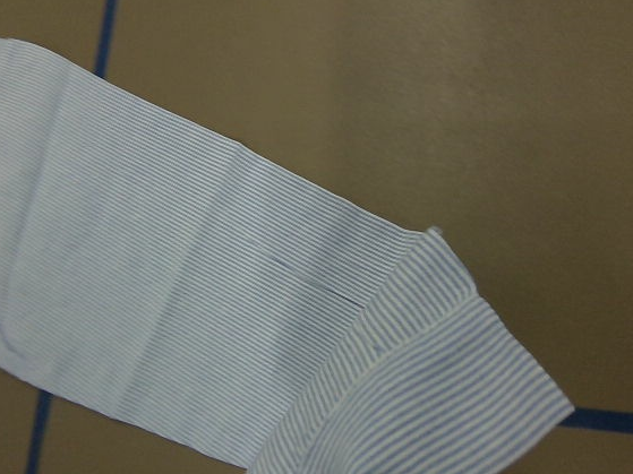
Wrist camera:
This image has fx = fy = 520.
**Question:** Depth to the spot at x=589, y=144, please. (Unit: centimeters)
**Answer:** Somewhere near 30.2 centimeters.

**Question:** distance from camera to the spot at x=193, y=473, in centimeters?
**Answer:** Looks like 29.9 centimeters.

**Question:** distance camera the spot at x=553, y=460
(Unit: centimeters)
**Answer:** Looks like 26.8 centimeters.

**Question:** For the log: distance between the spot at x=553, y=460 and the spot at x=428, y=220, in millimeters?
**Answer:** Roughly 142 millimeters.

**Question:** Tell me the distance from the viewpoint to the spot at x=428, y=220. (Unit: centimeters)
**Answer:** Somewhere near 30.9 centimeters.

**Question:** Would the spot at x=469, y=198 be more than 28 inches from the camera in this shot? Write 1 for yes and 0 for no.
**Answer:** 0

